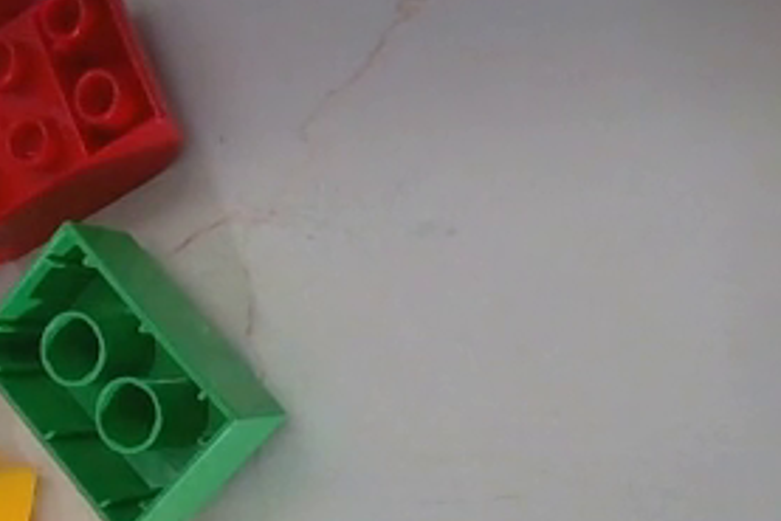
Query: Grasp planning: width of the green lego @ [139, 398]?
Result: 0.035m.
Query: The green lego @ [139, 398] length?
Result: 0.050m.
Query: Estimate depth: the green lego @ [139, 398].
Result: 0.195m.
